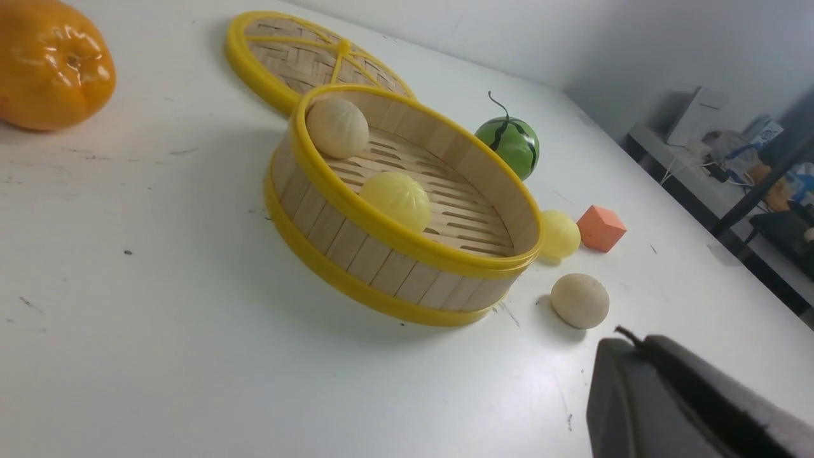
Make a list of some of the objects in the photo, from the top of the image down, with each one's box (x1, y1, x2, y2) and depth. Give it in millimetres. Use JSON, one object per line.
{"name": "orange pumpkin", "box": [0, 0, 116, 130], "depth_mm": 330}
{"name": "bamboo steamer lid", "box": [225, 11, 415, 114], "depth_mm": 562}
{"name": "bamboo steamer basket", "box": [264, 85, 542, 326], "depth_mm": 492}
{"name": "green toy watermelon", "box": [475, 91, 539, 180], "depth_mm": 584}
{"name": "beige ball", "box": [306, 97, 369, 159], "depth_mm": 446}
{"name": "yellow ball", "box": [359, 172, 431, 233], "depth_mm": 395}
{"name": "orange block", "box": [577, 205, 626, 253], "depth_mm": 621}
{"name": "yellow ball", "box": [540, 210, 581, 260], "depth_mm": 557}
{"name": "beige ball", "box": [550, 274, 609, 330], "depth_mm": 480}

